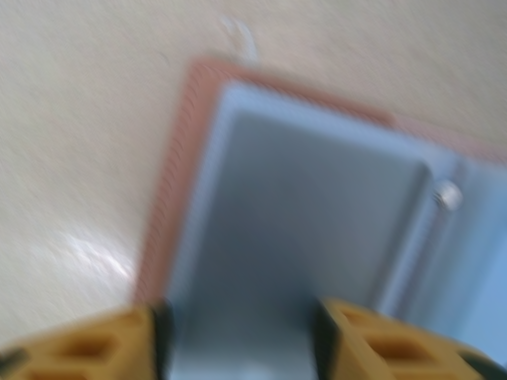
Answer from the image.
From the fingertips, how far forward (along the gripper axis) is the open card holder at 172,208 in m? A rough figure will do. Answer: 0.02 metres forward.
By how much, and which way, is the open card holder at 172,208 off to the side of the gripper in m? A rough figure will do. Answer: Probably 0.02 metres left.
